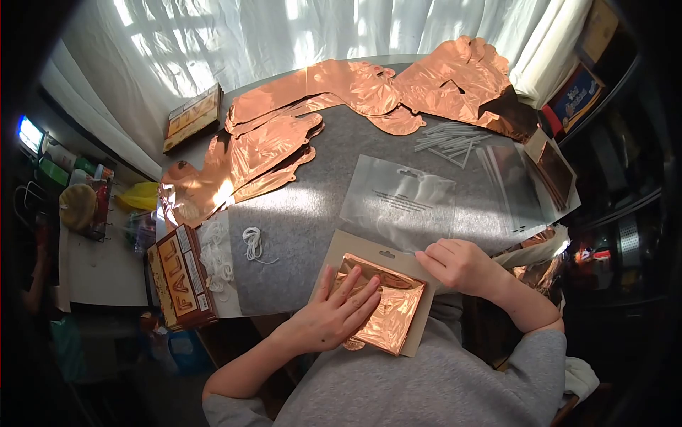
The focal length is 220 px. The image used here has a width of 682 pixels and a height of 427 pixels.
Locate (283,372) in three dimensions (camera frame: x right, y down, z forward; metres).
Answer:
(-0.217, 0.550, 0.573)

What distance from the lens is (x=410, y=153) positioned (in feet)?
1.368

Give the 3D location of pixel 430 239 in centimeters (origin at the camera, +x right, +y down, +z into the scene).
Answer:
(14.8, 5.0, 36.6)

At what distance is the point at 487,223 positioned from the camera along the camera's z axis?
36.9 centimetres

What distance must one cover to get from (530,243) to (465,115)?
1.801ft

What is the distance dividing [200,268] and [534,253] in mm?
1005

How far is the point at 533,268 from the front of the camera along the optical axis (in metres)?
0.549

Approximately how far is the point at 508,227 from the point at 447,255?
0.704 feet

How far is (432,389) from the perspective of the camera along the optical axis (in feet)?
0.615

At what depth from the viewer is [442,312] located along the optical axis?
0.497 metres

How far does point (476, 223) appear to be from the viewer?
1.216ft

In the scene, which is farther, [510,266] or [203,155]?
[510,266]

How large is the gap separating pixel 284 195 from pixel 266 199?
0.037 metres

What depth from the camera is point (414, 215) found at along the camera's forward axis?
0.380 meters

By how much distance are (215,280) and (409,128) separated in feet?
1.663

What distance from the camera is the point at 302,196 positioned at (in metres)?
0.398

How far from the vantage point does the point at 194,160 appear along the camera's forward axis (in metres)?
0.445

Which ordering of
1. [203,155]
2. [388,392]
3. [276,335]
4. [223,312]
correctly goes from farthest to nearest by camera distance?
[203,155] → [223,312] → [276,335] → [388,392]

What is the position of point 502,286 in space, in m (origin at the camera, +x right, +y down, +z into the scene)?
(0.242, 0.117, 0.259)

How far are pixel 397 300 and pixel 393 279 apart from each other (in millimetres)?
36

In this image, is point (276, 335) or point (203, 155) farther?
point (203, 155)

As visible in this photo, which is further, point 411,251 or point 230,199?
point 230,199

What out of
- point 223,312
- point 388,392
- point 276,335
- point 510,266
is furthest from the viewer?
point 510,266
